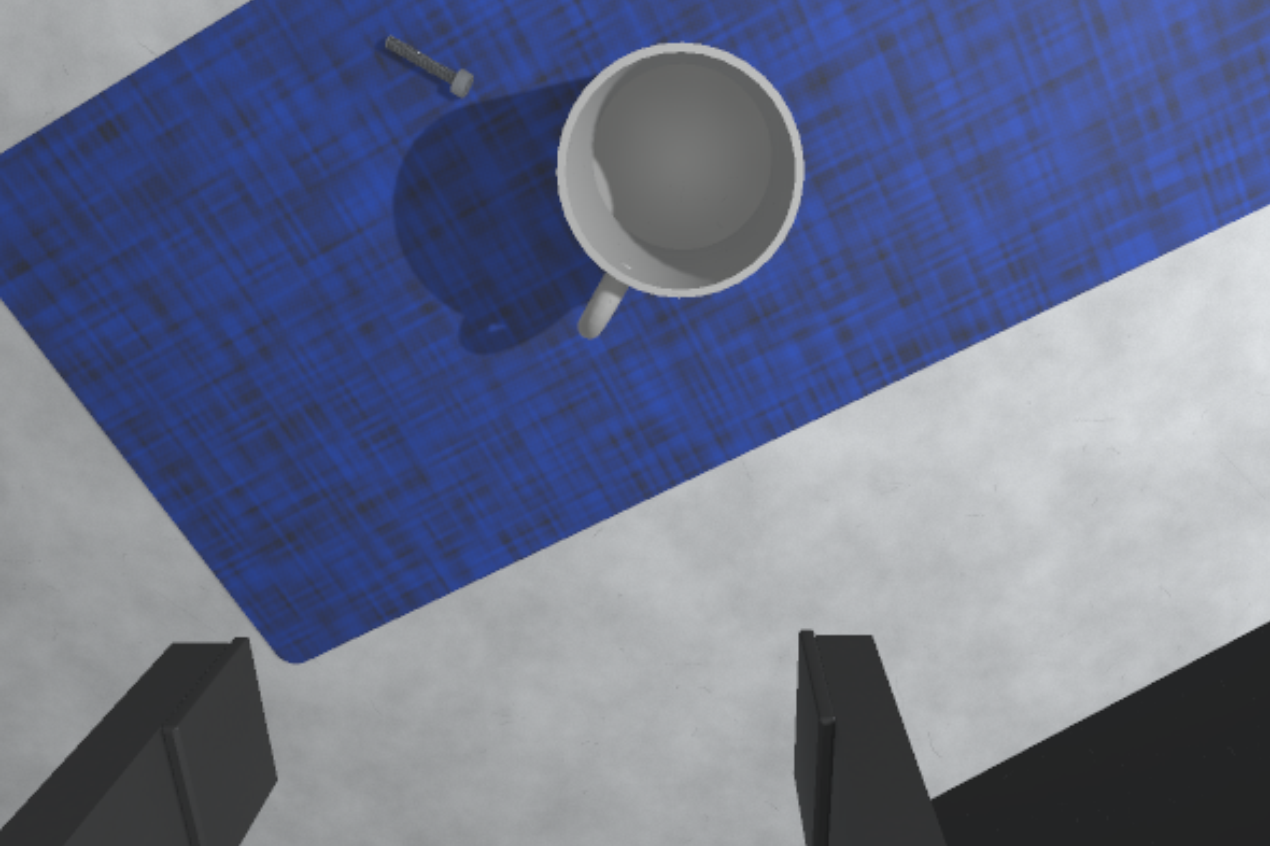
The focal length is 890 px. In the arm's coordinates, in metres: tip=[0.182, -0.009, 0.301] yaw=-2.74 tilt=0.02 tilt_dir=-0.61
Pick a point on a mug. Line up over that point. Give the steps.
Mug: at (676, 175)
Where the gripper would land: (645, 267)
Offset right in the image ≈ 0.015 m
Offset up in the image ≈ 0.043 m
Image right, in the arm's axes = (cos(yaw), sin(yaw)) = (cos(-2.74), sin(-2.74)) = (-0.920, -0.391)
Image up, in the arm's axes = (-sin(yaw), cos(yaw)) = (0.391, -0.920)
Move = offset right × image right + offset up × image up = 0.015 × (-0.920, -0.391) + 0.043 × (0.391, -0.920) = (0.003, -0.045) m
Target = tip + move = (0.182, -0.009) + (0.003, -0.045) = (0.185, -0.054) m
Length of the move = √(0.003² + (-0.045)²) = 0.045 m
Lined up to begin with (within 0.02 m)? 0.045 ≥ 0.02, so no
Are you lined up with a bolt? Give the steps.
Bolt: at (427, 63)
Where the gripper would land: (645, 267)
Offset right in the image ≈ -0.095 m
Offset up in the image ≈ 0.091 m
Image right, in the arm's axes = (cos(yaw), sin(yaw)) = (cos(-2.74), sin(-2.74)) = (-0.920, -0.391)
Image up, in the arm's axes = (-sin(yaw), cos(yaw)) = (0.391, -0.920)
Move = offset right × image right + offset up × image up = -0.095 × (-0.920, -0.391) + 0.091 × (0.391, -0.920) = (0.123, -0.047) m
Target = tip + move = (0.182, -0.009) + (0.123, -0.047) = (0.305, -0.056) m
Length of the move = √(0.123² + (-0.047)²) = 0.132 m
Lined up (within 0.02 m)? 0.132 ≥ 0.02, so no
